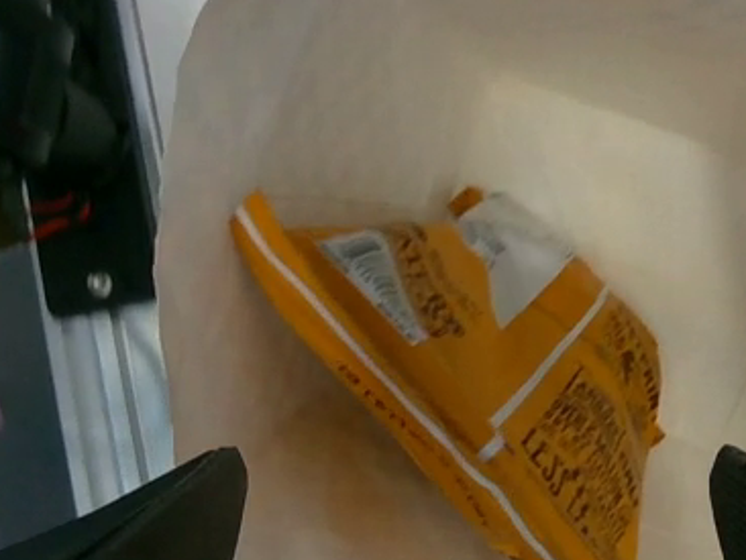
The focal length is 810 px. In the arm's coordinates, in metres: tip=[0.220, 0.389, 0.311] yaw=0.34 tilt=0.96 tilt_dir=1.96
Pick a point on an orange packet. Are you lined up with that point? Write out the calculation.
Orange packet: at (514, 381)
Going straight down, the gripper lands at: (497, 428)
Error right in the picture ≈ 0.003 m
Error up in the picture ≈ 0.015 m
Picture right, in the arm's axes = (cos(yaw), sin(yaw)) = (cos(0.34), sin(0.34)) = (0.943, 0.333)
Picture up, in the arm's axes = (-sin(yaw), cos(yaw)) = (-0.333, 0.943)
Move = error right × picture right + error up × picture up = 0.003 × (0.943, 0.333) + 0.015 × (-0.333, 0.943) = (-0.002, 0.015) m
New position = tip + move = (0.220, 0.389) + (-0.002, 0.015) = (0.218, 0.404) m
Length of the move = √((-0.002)² + 0.015²) = 0.015 m
Lined up (within 0.02 m)? 0.015 < 0.02, so yes
